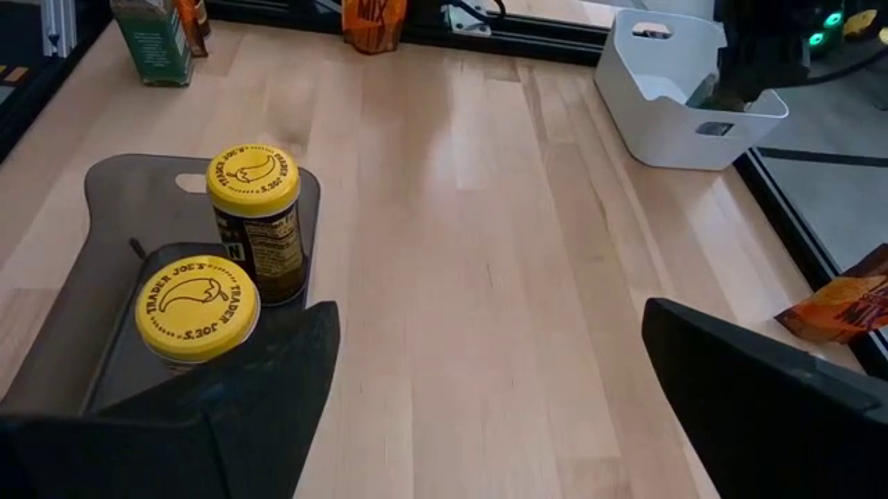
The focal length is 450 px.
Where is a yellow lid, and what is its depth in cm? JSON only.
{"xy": [199, 297], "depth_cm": 19.5}
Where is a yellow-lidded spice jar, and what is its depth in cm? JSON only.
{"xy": [254, 171], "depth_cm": 24.4}
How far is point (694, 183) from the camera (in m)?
0.49
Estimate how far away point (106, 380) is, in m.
0.27
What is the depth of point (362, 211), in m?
0.39
